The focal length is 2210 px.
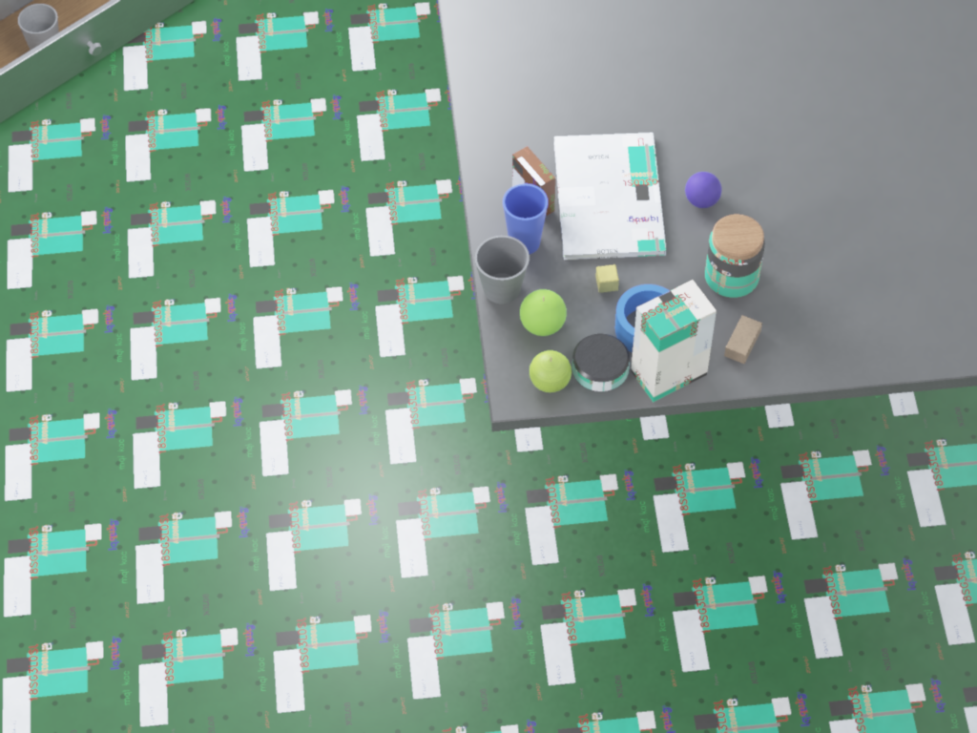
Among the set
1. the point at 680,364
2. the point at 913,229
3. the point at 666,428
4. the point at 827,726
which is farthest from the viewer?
the point at 666,428

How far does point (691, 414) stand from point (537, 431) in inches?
11.44

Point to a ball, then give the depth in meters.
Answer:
[703, 190], 3.420 meters

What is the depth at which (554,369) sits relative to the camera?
324.2 cm

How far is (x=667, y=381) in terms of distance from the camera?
127.78 inches

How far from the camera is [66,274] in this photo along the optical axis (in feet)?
14.188

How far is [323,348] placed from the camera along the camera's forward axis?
4.229 metres

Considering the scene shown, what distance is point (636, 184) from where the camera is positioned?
3.473 m

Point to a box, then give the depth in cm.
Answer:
(673, 340), 315.4 cm

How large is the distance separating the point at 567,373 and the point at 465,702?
0.834 meters

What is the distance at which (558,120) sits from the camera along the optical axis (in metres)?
3.559

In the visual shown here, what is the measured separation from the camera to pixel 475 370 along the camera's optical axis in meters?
4.201

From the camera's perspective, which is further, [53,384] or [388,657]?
[53,384]

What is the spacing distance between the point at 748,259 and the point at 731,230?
0.166ft

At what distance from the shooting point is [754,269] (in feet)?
10.895

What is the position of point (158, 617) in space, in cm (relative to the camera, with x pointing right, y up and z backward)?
(-58.5, -44.4, -392.8)

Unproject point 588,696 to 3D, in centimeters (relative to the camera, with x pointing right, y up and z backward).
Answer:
(17.3, -57.2, -384.3)

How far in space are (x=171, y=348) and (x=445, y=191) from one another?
2.098 feet

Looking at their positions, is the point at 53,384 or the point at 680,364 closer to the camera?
the point at 680,364
